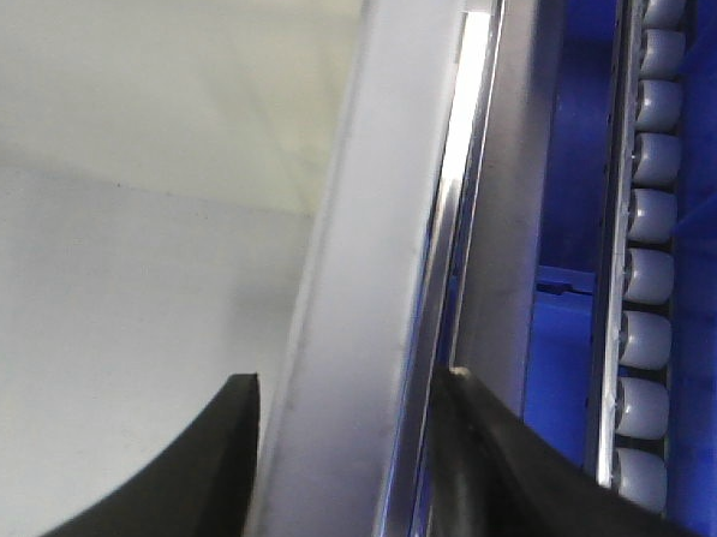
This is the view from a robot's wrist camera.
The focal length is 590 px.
The camera is separated from the point at (613, 333) by 330 millimeters.
The picture puts the point at (595, 518) at a depth of 68 millimeters.
Comparing the point at (656, 419) and the point at (653, 4), the more distant object is the point at (653, 4).
Between the point at (374, 475) and the point at (220, 334), the one closer to the camera is the point at (374, 475).
The z-distance from the camera to the point at (15, 185) is 316 millimeters.
